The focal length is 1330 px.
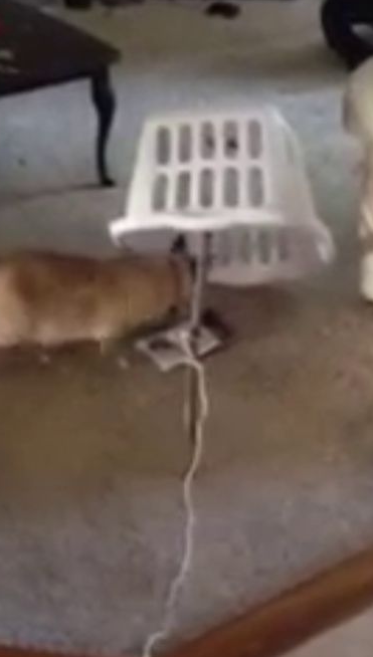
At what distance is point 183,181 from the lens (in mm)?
2659

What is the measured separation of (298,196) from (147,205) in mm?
320

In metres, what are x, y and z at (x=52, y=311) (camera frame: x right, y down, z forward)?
(-0.26, -0.03, 2.60)

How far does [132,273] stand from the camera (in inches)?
105

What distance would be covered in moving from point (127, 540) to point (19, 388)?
0.52m

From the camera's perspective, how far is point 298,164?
283cm

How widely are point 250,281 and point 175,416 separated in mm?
516

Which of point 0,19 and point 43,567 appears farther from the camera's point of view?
point 0,19

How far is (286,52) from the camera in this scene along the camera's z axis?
4.57 m

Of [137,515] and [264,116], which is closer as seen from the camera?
[137,515]

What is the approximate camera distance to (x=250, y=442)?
2.45m

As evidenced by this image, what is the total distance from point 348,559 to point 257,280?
0.91 m

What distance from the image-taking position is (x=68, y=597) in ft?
6.84

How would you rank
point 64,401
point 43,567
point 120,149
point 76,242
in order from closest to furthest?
point 43,567 < point 64,401 < point 76,242 < point 120,149

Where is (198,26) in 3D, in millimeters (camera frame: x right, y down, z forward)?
(46, -1133, 4945)

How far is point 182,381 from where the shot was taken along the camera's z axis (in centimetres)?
263

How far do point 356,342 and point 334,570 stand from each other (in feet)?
2.41

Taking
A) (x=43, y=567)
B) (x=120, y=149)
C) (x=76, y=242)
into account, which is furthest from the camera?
(x=120, y=149)

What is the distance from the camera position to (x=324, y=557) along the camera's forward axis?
2.16 metres

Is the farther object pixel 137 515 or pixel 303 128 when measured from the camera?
pixel 303 128

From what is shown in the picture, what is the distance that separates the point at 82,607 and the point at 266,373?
30.0 inches

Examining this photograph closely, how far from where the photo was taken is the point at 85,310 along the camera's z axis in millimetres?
2636

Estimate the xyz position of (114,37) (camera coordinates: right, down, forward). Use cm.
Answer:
(-27, -107, 484)
